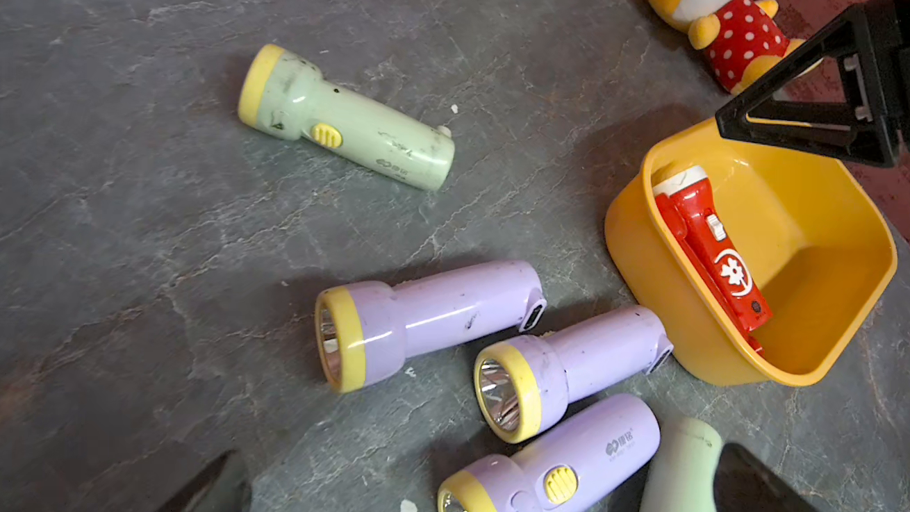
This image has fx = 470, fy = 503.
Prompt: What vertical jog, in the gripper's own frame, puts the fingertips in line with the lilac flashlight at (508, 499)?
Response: down 106 millimetres

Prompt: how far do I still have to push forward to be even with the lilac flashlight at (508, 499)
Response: 62 millimetres

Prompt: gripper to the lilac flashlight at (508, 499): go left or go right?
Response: right

